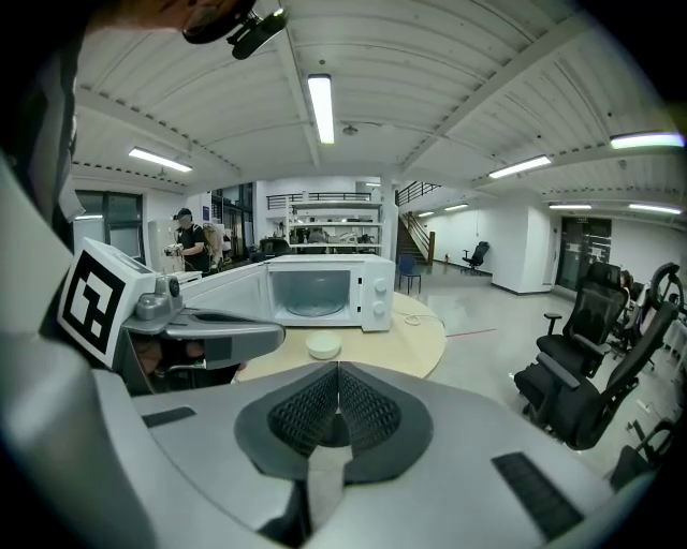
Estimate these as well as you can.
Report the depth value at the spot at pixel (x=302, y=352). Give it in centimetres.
46.5

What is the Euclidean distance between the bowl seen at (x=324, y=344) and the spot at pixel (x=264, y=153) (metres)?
3.693

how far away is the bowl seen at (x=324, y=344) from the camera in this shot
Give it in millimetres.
439

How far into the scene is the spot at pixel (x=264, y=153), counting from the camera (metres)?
2.492

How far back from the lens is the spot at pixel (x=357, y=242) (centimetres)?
335.8

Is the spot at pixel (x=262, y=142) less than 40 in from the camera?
Nope.

